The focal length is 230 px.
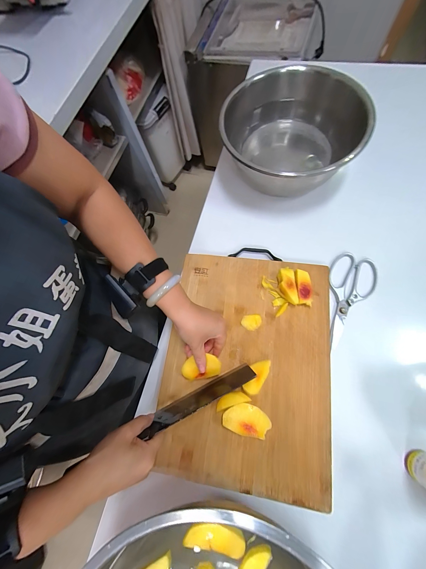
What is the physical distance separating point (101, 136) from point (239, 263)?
96.2 cm

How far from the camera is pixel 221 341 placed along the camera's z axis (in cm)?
38.2

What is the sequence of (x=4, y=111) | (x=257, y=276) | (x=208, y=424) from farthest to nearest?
(x=257, y=276)
(x=208, y=424)
(x=4, y=111)

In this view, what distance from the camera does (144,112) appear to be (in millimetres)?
1179

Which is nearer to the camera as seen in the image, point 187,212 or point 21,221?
point 21,221

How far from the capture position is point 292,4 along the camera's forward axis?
3.448 feet

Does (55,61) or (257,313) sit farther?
(55,61)

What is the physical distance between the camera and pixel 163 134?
136.5 cm

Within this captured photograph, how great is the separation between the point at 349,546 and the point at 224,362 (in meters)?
0.31

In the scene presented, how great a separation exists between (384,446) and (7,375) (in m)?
0.53

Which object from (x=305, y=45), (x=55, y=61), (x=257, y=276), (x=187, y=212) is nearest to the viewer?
(x=257, y=276)

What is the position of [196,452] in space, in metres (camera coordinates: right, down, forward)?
(-0.028, 0.279, 0.377)

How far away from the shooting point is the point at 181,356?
17.03 inches

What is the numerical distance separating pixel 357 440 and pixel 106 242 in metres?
0.51

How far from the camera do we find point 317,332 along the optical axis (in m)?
0.41

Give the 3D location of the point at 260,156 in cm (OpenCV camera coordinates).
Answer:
(12.2, -32.6, 57.7)

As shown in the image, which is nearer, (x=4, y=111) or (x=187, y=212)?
(x=4, y=111)

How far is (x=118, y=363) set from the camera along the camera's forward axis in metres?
0.33

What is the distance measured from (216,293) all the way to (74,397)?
0.28 metres

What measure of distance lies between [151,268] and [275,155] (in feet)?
1.53

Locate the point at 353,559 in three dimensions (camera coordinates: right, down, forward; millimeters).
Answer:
(199, 390, 320)

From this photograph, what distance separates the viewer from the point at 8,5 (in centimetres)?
80.9

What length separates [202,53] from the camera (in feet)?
3.29
